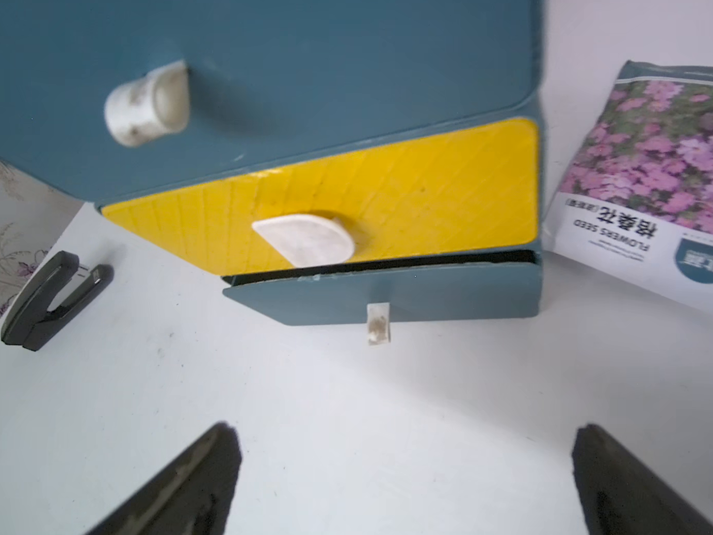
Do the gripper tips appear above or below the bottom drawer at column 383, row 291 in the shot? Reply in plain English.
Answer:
The gripper tips appear below the bottom drawer at column 383, row 291 in the shot.
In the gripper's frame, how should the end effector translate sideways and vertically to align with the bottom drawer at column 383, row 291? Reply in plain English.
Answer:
In gripper coordinates, pointing the fingers straight at the bottom drawer at column 383, row 291 calls for a shift of 9 millimetres left and 20 millimetres down.
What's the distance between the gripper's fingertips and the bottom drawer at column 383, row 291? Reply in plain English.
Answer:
I estimate 102 millimetres.
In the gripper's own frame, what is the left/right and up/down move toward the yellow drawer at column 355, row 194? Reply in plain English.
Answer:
The sideways and vertical offset from the gripper's axis to the yellow drawer at column 355, row 194 is 16 millimetres left and 47 millimetres up.
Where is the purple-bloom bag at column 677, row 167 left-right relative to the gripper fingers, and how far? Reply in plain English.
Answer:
For the purple-bloom bag at column 677, row 167: 176 millimetres right.
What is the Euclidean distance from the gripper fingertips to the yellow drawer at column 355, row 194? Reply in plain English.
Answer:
Something like 76 millimetres.
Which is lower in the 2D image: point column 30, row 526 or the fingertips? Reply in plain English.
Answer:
Point column 30, row 526 is lower in the 2D image.
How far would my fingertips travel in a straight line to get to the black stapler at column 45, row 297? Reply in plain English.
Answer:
432 millimetres, roughly.
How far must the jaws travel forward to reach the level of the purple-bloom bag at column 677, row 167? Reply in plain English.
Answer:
156 millimetres along the approach axis.
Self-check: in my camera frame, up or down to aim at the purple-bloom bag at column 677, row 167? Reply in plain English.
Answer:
Shift up, then it points at the purple-bloom bag at column 677, row 167.
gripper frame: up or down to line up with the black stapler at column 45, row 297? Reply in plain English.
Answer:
In gripper coordinates, pointing straight at the black stapler at column 45, row 297 requires the gripper to move down.
